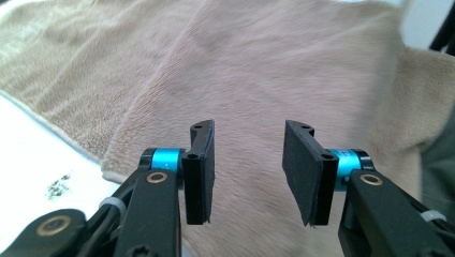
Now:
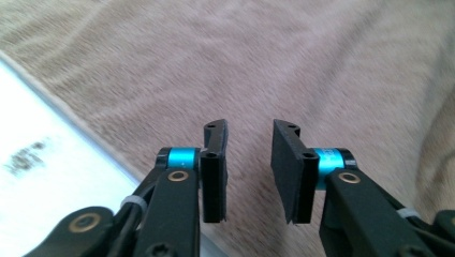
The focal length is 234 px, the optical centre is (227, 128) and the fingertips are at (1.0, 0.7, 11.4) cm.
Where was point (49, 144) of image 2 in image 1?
[73, 175]
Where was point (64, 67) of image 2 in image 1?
[57, 102]
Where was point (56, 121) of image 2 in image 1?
[70, 152]
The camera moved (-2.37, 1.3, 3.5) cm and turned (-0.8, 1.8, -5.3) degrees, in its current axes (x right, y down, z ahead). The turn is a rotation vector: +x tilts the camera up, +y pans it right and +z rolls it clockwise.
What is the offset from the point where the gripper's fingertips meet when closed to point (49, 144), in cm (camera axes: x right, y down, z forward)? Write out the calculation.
Match in image 1: (73, 175)
Lens distortion: small, but the shift is too small to rely on once the turn is undone
Depth by eye ≈ 14.1 cm
Right of the camera ≈ -10.9 cm
Down from the camera ≈ 0.9 cm
Offset = (right, down, depth) − fingertips = (-10.9, 0.9, 14.1) − (1.0, 0.7, 11.4) = (-11.9, 0.2, 2.7) cm
If I closed now, would that point be between the fingertips? no
